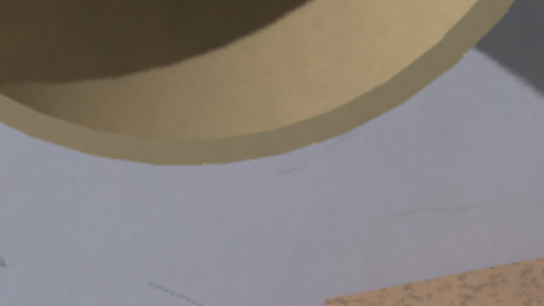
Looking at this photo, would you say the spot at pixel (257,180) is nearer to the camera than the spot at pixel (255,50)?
no
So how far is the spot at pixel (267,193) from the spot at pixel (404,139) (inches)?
1.3
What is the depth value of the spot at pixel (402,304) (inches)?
9.5
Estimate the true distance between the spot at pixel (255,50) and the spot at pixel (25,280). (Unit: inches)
5.8
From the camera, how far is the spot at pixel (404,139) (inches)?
9.1
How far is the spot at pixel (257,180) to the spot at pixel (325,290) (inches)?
1.4
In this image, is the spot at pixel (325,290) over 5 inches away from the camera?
yes
